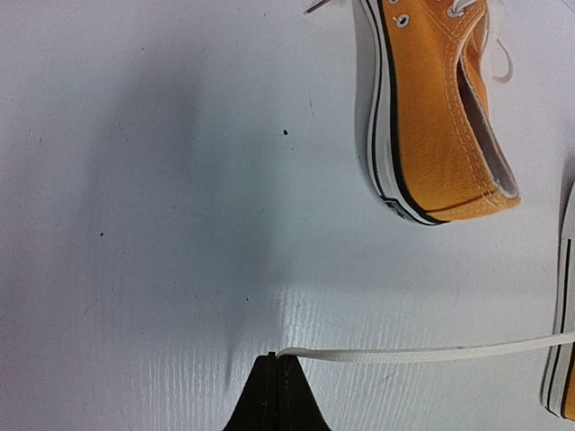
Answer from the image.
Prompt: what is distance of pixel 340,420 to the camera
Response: ~14.7 cm

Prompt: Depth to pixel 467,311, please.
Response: ~16.8 cm

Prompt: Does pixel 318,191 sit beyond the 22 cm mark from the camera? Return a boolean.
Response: False

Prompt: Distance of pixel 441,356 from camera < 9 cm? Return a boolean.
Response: False

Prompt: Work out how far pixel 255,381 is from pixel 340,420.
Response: ~11.3 cm

